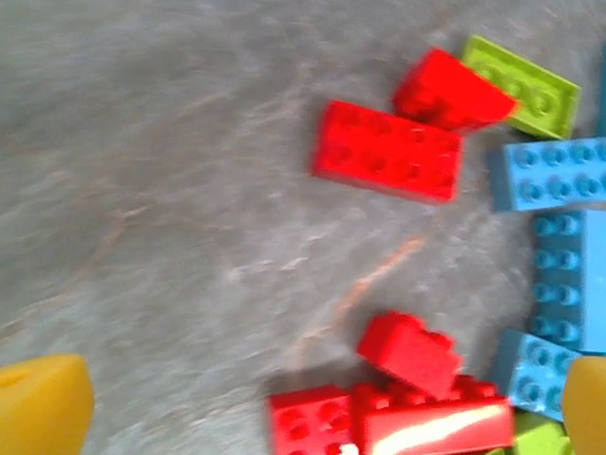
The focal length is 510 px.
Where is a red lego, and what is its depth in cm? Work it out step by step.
Pixel: (371, 150)
Opposite edges: (319, 136), (458, 170)
Size in pixels = √((458 − 319)² + (170 − 136)²) = 143 px
Physical size ≈ 6.5 cm
Depth = focal length × physical size / size in pixels = 510 × 6.5 / 143 = 23.2 cm
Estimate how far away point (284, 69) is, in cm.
23.7
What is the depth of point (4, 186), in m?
0.202
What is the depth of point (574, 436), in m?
0.091
